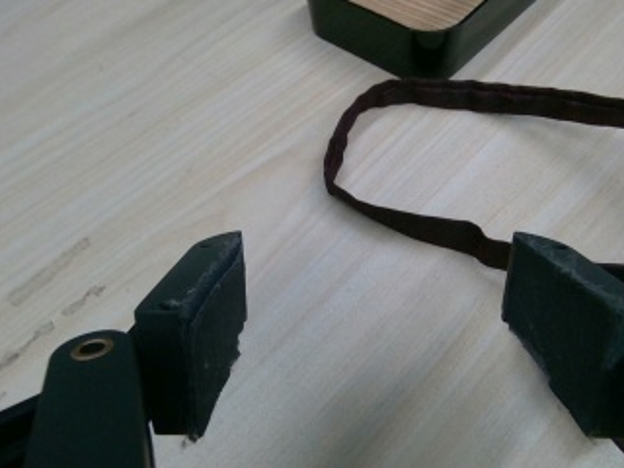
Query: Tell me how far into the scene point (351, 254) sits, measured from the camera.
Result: 17.0 centimeters.
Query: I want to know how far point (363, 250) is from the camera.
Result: 17.0 centimeters.
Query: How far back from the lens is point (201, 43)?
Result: 25.8 centimeters.
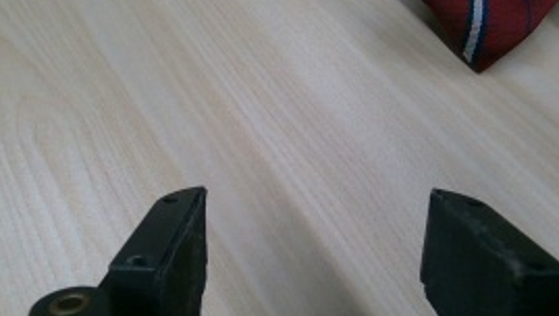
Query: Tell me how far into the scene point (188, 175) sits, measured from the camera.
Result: 16.0 centimeters.
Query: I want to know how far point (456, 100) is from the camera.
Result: 16.5 centimeters.
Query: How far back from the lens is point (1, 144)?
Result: 17.0 centimeters.
